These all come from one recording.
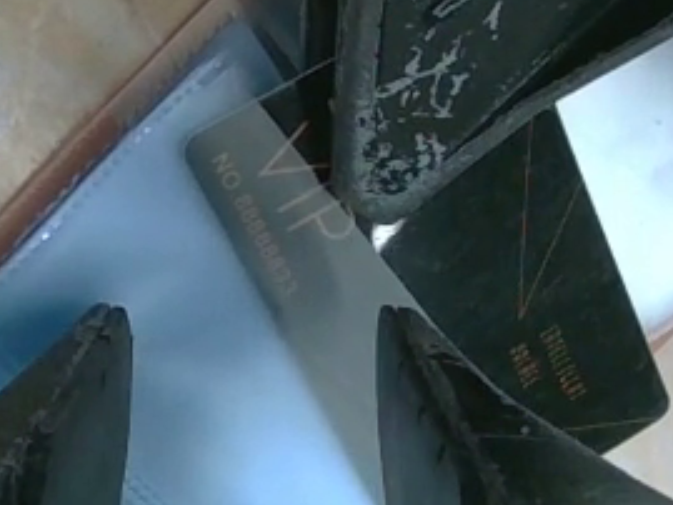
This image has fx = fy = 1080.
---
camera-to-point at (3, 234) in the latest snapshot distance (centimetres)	15
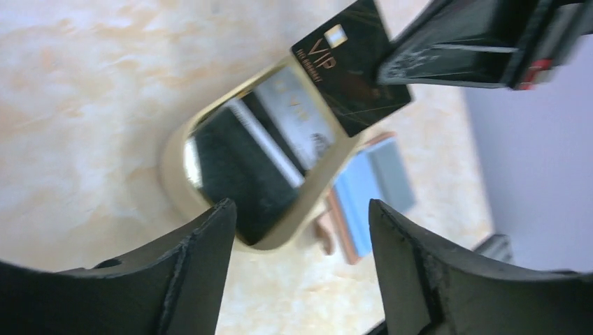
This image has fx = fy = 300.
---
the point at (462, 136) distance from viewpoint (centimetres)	61
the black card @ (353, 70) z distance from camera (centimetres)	20
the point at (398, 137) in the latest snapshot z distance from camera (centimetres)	42
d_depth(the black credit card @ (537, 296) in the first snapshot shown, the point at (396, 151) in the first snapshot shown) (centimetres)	3
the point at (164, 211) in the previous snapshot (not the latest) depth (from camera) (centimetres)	16
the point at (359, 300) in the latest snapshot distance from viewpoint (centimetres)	30
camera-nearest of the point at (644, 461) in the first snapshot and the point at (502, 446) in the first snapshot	point at (502, 446) in the first snapshot
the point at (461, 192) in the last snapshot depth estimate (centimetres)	55
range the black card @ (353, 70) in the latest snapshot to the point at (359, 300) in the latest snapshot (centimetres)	23
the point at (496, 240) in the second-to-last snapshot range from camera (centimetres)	17
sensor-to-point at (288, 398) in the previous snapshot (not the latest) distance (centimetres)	17
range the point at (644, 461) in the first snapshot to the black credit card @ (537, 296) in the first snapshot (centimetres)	7
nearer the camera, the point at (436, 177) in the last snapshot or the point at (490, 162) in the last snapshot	point at (436, 177) in the last snapshot
